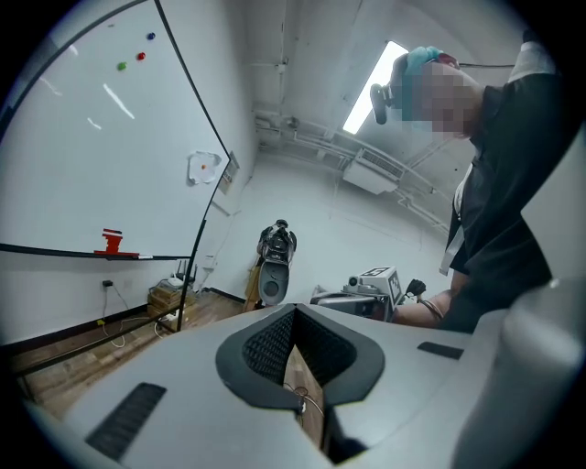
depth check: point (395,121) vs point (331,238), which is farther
point (331,238)
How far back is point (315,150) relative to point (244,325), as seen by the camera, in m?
2.31 m
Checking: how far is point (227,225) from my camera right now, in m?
2.34 m
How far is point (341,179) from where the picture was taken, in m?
2.64 m
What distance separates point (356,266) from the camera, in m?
2.40 m
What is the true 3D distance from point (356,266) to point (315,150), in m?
2.31 m
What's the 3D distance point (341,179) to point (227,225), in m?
2.38 m
